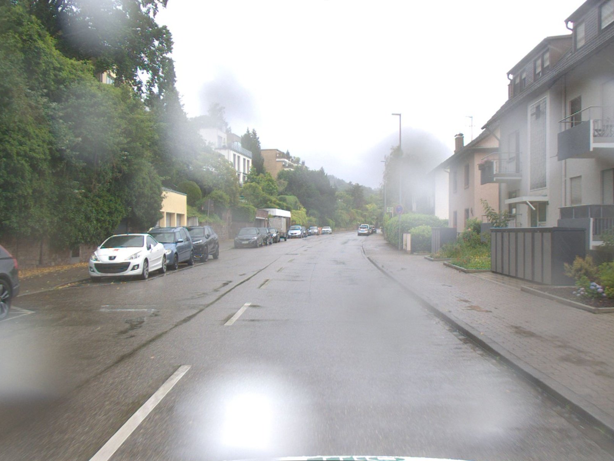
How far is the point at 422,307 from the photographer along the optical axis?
1279 cm

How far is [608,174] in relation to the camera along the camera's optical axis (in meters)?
20.5

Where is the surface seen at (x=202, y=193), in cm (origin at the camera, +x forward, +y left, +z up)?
(5684, 959, 327)

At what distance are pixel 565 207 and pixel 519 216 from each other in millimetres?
10217

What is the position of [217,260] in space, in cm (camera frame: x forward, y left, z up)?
(2962, 427, -136)

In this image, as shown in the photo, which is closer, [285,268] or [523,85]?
[285,268]

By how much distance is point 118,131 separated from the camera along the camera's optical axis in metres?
24.7

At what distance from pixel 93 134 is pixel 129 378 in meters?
18.5

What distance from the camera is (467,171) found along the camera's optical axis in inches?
1696

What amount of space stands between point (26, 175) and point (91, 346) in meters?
13.0

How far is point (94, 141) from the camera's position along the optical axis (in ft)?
77.3

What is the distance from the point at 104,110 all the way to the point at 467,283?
15264 millimetres

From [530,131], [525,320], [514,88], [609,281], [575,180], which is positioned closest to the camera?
[525,320]

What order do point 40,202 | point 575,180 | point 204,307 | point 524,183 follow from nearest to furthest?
point 204,307
point 40,202
point 575,180
point 524,183

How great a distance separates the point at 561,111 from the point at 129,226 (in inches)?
867

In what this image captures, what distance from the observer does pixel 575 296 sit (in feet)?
40.4

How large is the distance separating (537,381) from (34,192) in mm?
18703

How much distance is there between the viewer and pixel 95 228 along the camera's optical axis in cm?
2690

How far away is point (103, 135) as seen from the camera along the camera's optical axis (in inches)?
971

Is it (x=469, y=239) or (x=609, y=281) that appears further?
(x=469, y=239)

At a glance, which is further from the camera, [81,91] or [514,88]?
[514,88]

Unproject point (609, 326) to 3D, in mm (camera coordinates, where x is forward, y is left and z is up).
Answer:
(9319, -4599, -1392)

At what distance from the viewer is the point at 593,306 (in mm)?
10737
